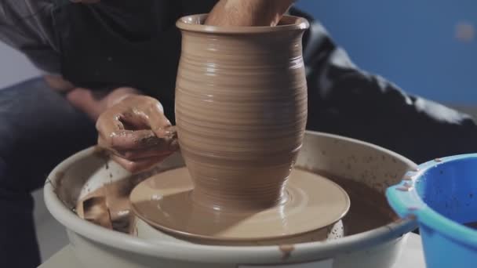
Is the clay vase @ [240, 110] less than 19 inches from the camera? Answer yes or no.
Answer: No.
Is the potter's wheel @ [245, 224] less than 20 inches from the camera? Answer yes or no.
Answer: No.
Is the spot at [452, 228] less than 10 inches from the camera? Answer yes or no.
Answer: No.
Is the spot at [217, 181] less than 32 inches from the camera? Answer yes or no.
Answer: No.
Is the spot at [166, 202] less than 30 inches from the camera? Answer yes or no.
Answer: No.
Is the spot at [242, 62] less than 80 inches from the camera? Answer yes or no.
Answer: Yes.
